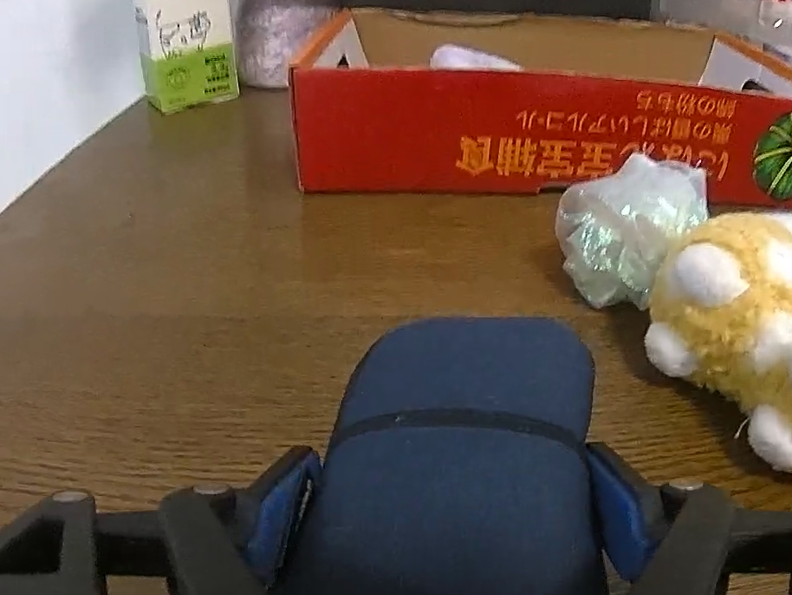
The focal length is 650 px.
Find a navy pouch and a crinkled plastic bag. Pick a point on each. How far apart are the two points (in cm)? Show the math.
Navy pouch: pixel (462, 438), depth ≈ 13.2 cm
Crinkled plastic bag: pixel (626, 231), depth ≈ 23.2 cm
Difference in the image plane ≈ 8.3 cm
Depth difference = 23.2 − 13.2 = 10.0 cm
Distance = √(difference in the image plane² + depth difference²) = √(8.3² + 10.0²) = 13.0 cm
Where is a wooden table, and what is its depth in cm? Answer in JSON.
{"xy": [107, 308], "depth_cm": 25.6}
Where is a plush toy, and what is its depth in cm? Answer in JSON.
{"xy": [782, 343], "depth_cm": 16.8}
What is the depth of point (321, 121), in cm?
32.4
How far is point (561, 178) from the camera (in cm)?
34.6
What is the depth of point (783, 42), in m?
0.572
